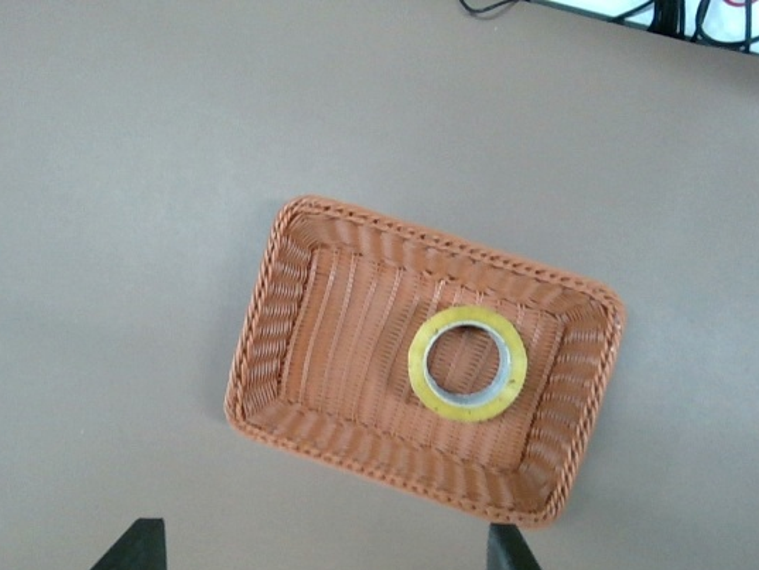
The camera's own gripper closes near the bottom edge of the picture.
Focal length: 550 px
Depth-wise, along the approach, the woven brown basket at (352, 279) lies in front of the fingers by 42.8 cm.
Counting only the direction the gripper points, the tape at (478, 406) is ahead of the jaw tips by 36.7 cm.
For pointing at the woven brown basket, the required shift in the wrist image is up.
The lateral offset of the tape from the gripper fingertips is 12.3 cm right.
